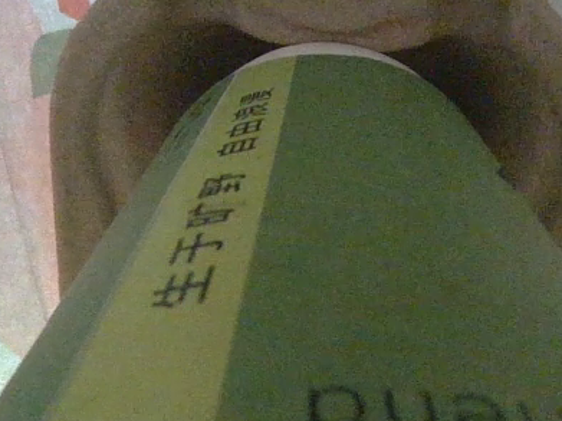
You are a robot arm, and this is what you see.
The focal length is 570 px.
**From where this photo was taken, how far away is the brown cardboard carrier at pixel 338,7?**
The brown cardboard carrier at pixel 338,7 sits about 13.2 centimetres away.

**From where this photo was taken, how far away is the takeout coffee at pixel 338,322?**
The takeout coffee at pixel 338,322 sits about 5.9 centimetres away.

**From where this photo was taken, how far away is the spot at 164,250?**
The spot at 164,250 sits about 7.3 centimetres away.

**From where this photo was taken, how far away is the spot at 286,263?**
The spot at 286,263 sits about 6.6 centimetres away.

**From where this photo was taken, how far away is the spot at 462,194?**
The spot at 462,194 sits about 8.2 centimetres away.

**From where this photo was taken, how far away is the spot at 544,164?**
The spot at 544,164 sits about 13.5 centimetres away.

